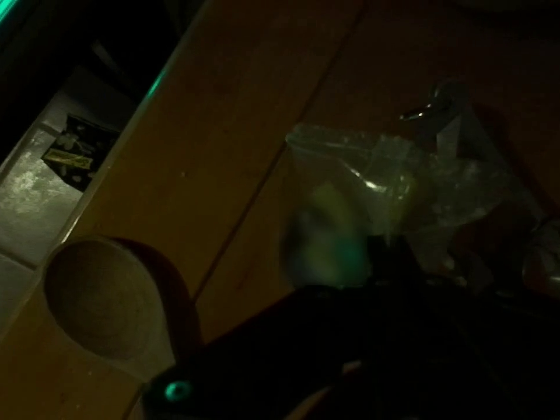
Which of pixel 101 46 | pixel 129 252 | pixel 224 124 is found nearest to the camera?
pixel 129 252

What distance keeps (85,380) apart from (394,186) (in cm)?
20.7

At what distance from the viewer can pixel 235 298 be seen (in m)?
0.261

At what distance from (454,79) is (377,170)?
0.475 ft

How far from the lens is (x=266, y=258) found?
26.2cm

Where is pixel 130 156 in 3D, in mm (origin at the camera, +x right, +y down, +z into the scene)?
(-87, -32, 259)

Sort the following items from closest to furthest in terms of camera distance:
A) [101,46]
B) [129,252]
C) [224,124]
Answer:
[129,252] → [224,124] → [101,46]

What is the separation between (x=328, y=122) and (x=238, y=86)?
0.194 ft

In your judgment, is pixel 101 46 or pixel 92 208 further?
pixel 101 46

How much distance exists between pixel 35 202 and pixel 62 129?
0.623ft

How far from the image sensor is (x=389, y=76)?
0.890 ft

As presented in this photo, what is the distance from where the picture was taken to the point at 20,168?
3.549 feet

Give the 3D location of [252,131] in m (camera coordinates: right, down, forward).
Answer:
(-0.016, -0.048, 0.264)

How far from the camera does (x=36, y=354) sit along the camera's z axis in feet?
0.822

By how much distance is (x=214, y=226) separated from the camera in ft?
0.856

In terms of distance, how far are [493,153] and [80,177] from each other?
3.245ft

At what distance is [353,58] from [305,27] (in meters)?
0.035

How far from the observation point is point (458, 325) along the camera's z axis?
9.7 cm

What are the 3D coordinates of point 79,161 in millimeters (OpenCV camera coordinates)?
(-465, -112, 1029)

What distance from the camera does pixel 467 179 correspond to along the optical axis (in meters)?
0.175

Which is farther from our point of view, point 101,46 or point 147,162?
point 101,46

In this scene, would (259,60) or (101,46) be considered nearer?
(259,60)

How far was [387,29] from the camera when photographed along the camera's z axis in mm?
272
